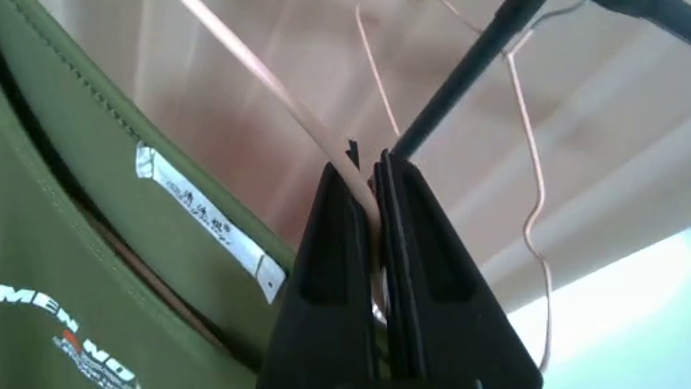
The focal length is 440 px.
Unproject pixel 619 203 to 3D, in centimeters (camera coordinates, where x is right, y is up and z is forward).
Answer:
(51.8, -1.6, 82.6)

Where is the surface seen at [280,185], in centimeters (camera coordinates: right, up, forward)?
(-12.4, 1.7, 83.2)

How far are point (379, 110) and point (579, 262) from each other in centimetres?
64.0

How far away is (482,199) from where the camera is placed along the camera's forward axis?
0.892 meters

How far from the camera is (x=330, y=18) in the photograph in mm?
545

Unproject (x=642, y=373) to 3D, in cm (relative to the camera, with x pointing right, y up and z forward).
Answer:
(56.0, -33.8, 83.0)

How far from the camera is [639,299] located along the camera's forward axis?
2.790ft

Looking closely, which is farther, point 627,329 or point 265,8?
point 627,329

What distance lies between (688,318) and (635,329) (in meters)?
0.106

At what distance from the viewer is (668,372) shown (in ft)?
2.577

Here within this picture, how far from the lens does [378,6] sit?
0.526 meters

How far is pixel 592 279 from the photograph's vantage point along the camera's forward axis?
0.950 meters

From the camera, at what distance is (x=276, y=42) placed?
579 mm

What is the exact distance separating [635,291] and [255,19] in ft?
2.814

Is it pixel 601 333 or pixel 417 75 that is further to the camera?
pixel 601 333

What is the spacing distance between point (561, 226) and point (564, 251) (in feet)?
0.298

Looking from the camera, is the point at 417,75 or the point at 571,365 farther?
the point at 571,365

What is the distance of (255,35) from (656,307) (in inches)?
33.47

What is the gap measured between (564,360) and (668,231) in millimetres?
349

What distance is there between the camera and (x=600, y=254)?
0.951m

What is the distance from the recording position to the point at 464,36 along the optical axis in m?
0.553
